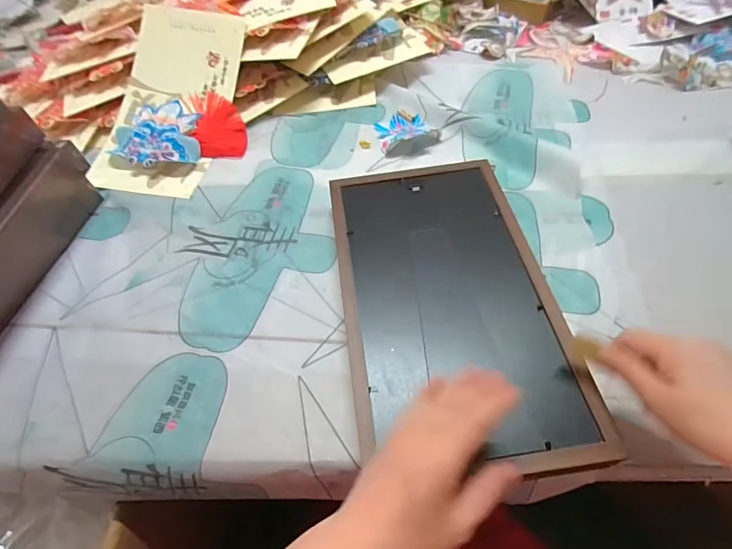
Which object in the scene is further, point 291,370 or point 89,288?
point 89,288

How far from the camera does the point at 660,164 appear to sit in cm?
54.7

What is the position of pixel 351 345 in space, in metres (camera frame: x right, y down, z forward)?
(-0.014, 0.065, 0.366)

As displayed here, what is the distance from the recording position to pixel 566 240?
0.472 meters

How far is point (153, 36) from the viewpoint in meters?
0.651

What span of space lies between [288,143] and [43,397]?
44.1cm

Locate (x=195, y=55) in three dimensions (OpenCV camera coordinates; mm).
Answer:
(-273, -351, 640)

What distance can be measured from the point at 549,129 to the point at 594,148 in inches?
2.71

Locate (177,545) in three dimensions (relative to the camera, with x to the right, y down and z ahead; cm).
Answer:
(-22.8, 32.7, 48.2)

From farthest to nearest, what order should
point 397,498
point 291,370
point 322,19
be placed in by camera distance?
point 322,19, point 291,370, point 397,498

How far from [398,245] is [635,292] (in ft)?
0.845

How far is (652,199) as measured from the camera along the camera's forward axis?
509 millimetres

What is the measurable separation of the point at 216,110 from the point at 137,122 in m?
0.119

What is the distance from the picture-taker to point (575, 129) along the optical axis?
23.75 inches

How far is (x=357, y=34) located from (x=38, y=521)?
0.786 m

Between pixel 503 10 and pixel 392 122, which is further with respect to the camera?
pixel 503 10

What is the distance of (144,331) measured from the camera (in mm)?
440

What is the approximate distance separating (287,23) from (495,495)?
702 mm

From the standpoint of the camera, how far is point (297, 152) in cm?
60.4

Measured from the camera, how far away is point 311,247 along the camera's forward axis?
1.626 feet

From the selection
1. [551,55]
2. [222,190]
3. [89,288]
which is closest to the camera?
[89,288]

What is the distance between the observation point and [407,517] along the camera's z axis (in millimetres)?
235

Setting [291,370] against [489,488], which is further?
[291,370]
